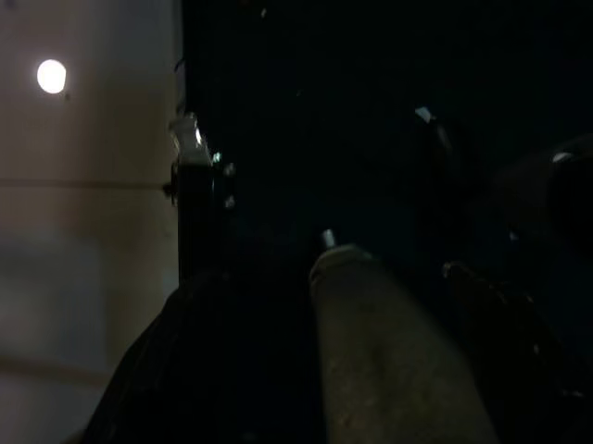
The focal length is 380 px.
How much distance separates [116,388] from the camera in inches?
2.57

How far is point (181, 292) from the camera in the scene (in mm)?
90

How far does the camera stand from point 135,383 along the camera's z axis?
6.6 cm

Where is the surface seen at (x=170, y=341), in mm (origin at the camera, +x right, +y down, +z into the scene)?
(-26, 24, 74)

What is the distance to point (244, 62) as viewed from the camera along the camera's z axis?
0.60 metres

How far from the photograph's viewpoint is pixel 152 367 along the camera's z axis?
6.9cm

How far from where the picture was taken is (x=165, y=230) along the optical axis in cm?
67.3

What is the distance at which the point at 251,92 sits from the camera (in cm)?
60.5

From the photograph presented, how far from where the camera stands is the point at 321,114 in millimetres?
608

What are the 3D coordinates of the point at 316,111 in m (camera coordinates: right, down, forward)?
(0.025, -0.176, 0.607)

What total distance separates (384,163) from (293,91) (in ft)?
0.61

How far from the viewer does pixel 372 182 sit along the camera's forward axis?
2.018 feet

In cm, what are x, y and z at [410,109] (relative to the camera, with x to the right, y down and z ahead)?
(17.7, -17.9, 60.7)
